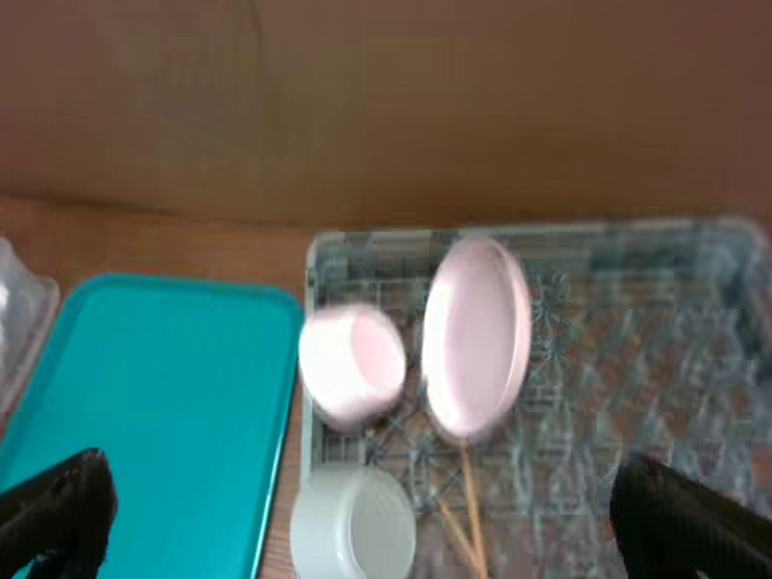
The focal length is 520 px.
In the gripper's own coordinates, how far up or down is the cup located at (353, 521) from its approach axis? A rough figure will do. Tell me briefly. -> It's 10 inches down.
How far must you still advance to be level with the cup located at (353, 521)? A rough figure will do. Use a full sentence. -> The forward offset of the cup located at (353, 521) from the gripper's fingertips along the tool axis is 9 inches.
